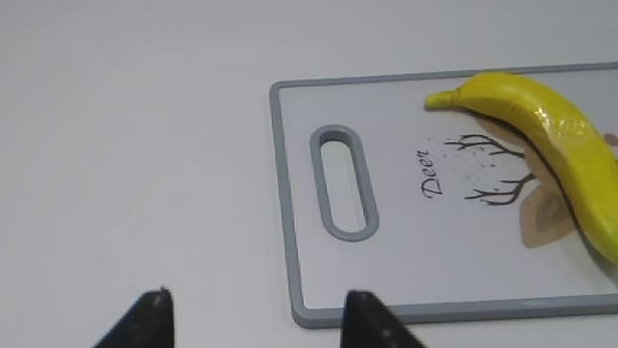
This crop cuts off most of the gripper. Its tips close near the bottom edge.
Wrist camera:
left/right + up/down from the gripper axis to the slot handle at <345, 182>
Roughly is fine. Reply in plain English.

In the gripper's frame, pointing the fingers straight at the slot handle at <345, 182> calls for a shift of 7 cm to the right and 9 cm down.

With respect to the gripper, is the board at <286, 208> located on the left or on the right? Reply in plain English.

Horizontally, the board at <286, 208> is offset from the gripper to the right.

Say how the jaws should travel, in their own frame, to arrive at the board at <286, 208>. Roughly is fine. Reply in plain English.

In the gripper frame, the offset from the fingertips to the board at <286, 208> is 3 cm to the right, 10 cm down and 30 cm forward.

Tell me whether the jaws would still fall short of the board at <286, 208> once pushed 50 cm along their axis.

No

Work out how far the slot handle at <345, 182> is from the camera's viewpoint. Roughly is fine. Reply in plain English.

From where the picture was taken, the slot handle at <345, 182> is about 45 cm away.

